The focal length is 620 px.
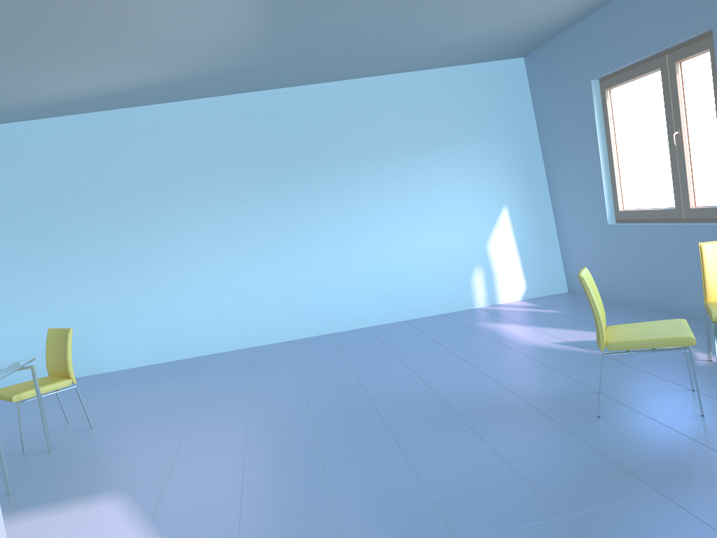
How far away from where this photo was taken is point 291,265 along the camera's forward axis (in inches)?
243

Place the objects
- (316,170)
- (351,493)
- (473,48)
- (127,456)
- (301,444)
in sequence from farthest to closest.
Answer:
1. (316,170)
2. (473,48)
3. (127,456)
4. (301,444)
5. (351,493)

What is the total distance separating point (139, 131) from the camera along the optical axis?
601 centimetres

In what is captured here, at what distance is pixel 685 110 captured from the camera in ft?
14.6

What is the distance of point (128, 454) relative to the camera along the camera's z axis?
3.59m

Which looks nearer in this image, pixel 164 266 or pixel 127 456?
pixel 127 456

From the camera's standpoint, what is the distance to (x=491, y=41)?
5643 millimetres

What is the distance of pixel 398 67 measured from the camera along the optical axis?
241 inches

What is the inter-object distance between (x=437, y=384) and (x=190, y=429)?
1584 mm

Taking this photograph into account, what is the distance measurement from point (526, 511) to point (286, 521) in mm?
942

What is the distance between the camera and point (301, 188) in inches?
243

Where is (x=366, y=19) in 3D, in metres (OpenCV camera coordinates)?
(0.06, -1.76, 4.39)

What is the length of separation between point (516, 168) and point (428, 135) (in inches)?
39.1

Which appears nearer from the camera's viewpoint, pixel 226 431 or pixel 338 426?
pixel 338 426

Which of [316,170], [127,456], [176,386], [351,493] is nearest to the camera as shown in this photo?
[351,493]

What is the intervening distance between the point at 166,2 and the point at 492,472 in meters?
3.00

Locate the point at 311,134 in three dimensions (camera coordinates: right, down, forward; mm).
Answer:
(-474, -1345, 6230)

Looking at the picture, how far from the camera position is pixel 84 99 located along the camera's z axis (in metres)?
5.42

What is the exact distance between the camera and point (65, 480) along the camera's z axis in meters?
3.34

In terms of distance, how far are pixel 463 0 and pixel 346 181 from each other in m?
2.34

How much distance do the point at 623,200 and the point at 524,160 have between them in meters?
1.36

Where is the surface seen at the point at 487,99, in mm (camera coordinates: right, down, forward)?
(1352, -1769, 6496)
